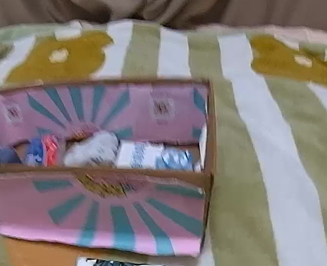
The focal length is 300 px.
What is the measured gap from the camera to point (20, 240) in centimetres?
29.3

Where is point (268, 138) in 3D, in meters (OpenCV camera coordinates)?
(0.145, 0.001, 0.401)

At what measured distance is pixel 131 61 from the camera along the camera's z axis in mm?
623

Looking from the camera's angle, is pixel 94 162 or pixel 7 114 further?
pixel 7 114

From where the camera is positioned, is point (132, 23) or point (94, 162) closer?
point (94, 162)

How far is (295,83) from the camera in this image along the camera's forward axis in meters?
0.497

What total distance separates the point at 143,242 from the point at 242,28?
2.783 ft

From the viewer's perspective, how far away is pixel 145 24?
0.766 m

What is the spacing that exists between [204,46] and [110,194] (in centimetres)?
54.2

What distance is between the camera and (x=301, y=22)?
88.7 cm

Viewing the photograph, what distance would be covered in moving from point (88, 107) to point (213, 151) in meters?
0.205

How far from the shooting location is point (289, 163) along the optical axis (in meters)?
0.362

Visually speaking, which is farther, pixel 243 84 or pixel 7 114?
pixel 243 84

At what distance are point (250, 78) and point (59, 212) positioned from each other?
41.7 centimetres

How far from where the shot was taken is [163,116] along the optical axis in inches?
14.76

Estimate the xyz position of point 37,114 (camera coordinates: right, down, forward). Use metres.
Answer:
(-0.175, -0.033, 0.401)

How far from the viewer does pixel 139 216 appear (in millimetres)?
249
